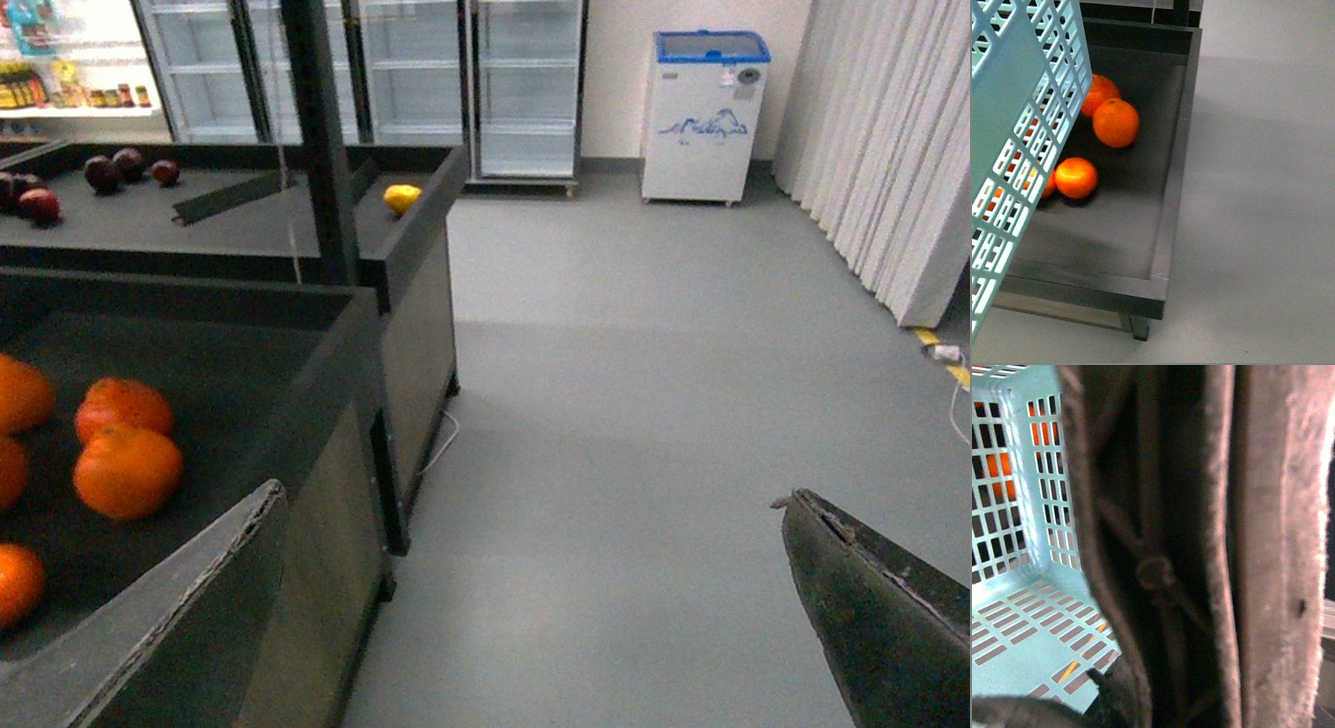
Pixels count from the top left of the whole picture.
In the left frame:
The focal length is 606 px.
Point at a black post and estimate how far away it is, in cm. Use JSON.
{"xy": [311, 138], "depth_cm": 83.1}
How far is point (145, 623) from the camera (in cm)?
6.7
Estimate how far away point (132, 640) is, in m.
0.065
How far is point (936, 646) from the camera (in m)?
0.070
